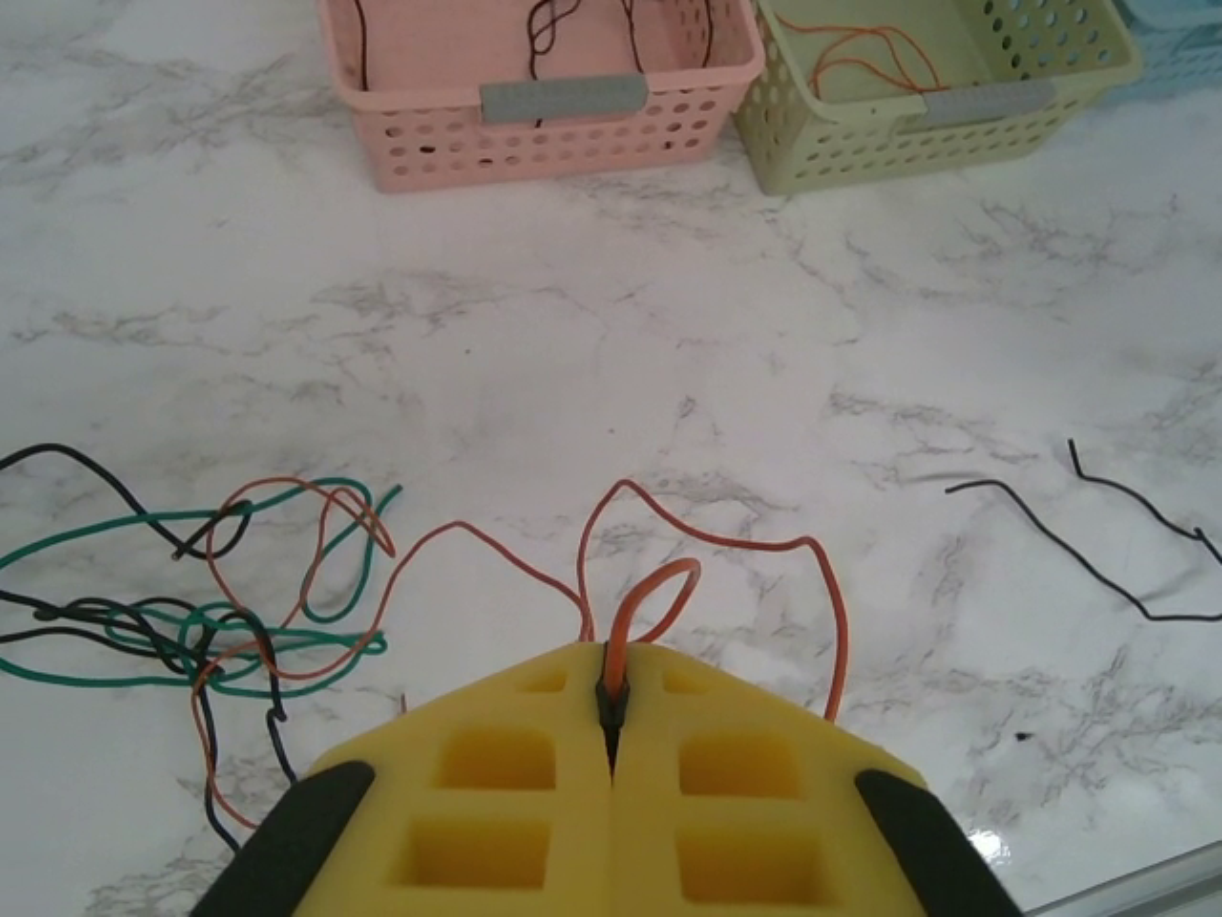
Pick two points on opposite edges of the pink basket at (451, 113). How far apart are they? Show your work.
Physical size ~ 19.8 cm
Edge pixels: (340, 96), (741, 96)
Apparent size = 741 - 340 = 401 px
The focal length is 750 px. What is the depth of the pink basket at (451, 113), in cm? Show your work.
Distance from the camera = focal length * physical size / apparent size = 750 * 19.8 / 401 = 37.0 cm
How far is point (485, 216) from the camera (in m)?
0.414
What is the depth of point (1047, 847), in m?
0.354
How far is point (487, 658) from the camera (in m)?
0.345
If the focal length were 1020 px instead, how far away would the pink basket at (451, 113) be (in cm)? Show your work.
Distance from the camera = focal length * physical size / apparent size = 1020 * 19.8 / 401 = 50.4 cm
